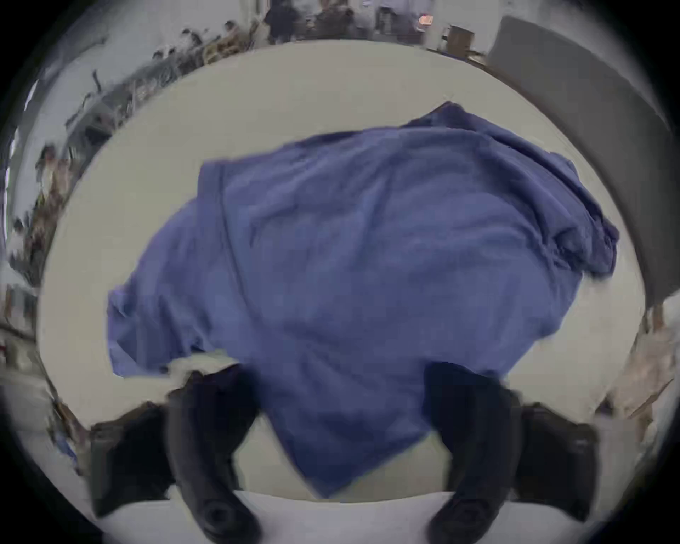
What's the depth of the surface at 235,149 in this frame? Roughly 0.194 meters from the viewpoint.
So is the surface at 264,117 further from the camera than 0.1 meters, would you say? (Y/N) Y
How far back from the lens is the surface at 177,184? I'd say 0.186 meters.
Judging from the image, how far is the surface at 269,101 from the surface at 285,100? Somewhere around 0.031 meters.
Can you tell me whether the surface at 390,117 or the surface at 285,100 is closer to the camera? Should be the surface at 390,117.
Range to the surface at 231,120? Somewhere near 0.227 meters.
